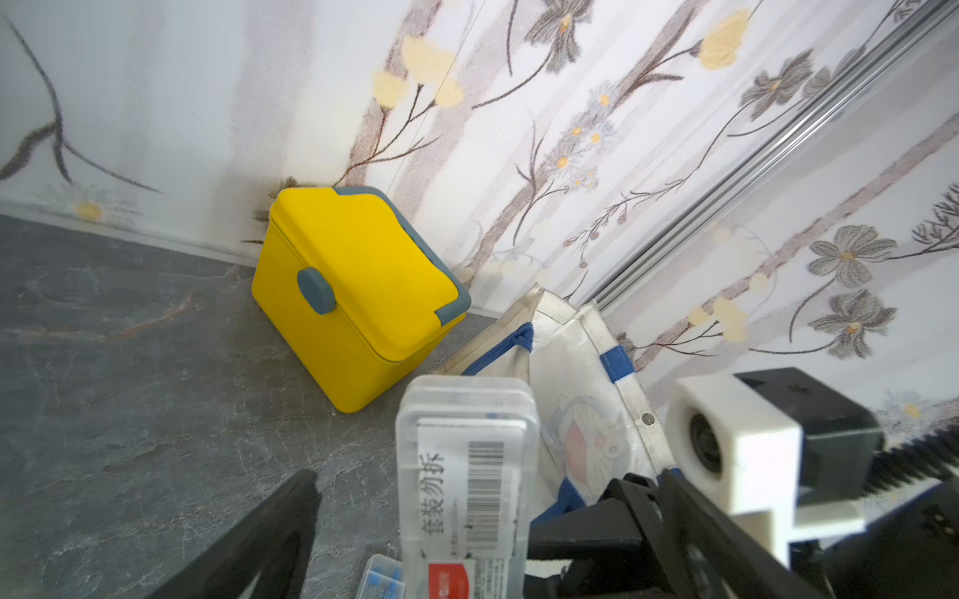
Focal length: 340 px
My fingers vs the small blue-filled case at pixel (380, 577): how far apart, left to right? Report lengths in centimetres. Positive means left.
+10.3
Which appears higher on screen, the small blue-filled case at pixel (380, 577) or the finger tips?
The finger tips.
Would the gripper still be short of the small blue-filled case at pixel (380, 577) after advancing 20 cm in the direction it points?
No.
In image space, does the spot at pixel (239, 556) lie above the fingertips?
No.
